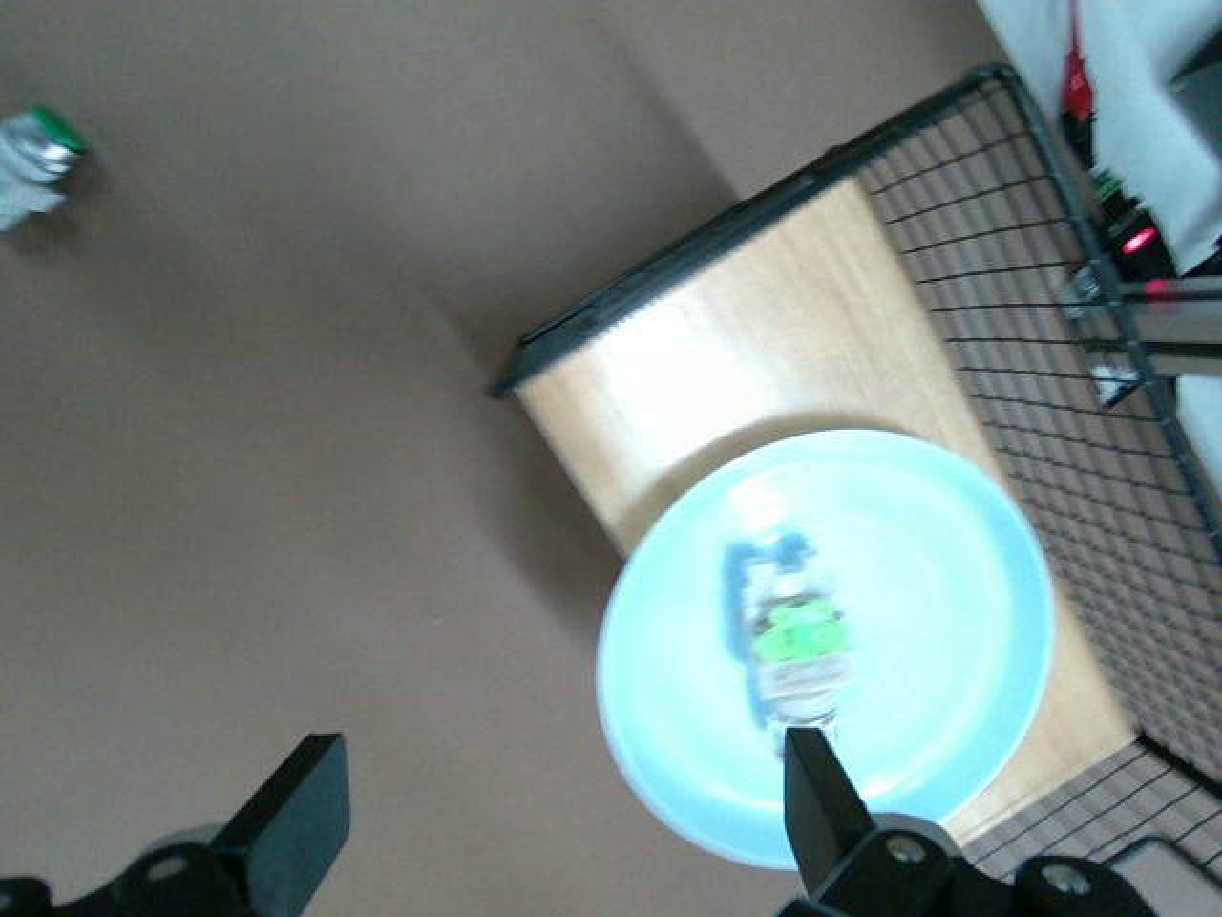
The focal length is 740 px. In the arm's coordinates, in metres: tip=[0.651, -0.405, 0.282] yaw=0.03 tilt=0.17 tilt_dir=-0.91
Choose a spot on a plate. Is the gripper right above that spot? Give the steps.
Plate: pixel (919, 593)
Where the gripper would land: (551, 465)
Gap right in the picture ≈ 0.150 m
Gap up in the picture ≈ -0.026 m
Picture right, in the arm's axes = (cos(yaw), sin(yaw)) = (cos(0.03), sin(0.03)) = (1.000, 0.030)
Picture up, in the arm's axes = (-sin(yaw), cos(yaw)) = (-0.030, 1.000)
Move = gap right × picture right + gap up × picture up = 0.150 × (1.000, 0.030) + (-0.026) × (-0.030, 1.000) = (0.151, -0.021) m
Target = tip + move = (0.651, -0.405) + (0.151, -0.021) = (0.802, -0.426) m
Distance to move = √(0.151² + (-0.021)²) = 0.152 m
Lined up (within 0.02 m)? 0.152 ≥ 0.02, so no
